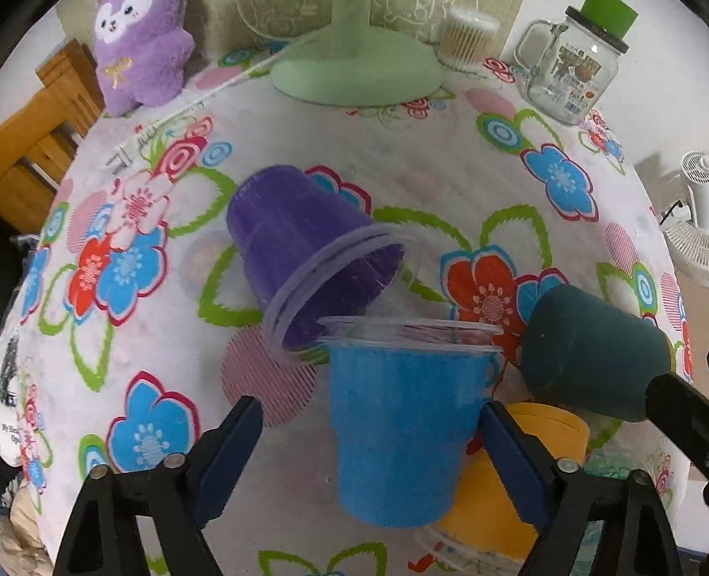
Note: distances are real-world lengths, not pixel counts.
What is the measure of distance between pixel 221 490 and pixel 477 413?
9.3 cm

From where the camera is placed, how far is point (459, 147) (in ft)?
0.69

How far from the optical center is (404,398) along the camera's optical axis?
0.295 ft

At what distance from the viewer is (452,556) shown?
0.375 ft

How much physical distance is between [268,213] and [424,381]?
0.09 m

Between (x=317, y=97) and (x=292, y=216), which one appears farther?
(x=317, y=97)

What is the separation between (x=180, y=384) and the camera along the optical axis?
147 millimetres

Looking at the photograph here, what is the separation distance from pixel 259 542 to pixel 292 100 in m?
0.33

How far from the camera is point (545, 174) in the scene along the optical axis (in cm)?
20.7

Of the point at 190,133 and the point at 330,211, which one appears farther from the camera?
the point at 190,133

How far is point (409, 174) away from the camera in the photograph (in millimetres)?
197

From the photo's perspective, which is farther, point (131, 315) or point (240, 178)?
point (240, 178)

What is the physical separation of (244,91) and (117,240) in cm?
18.1

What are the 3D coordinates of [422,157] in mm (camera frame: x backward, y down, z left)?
(-203, -98, -49)

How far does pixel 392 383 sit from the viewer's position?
9.1cm

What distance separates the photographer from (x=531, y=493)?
0.06m

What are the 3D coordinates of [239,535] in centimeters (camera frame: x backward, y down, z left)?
(-11.8, 13.9, 6.9)
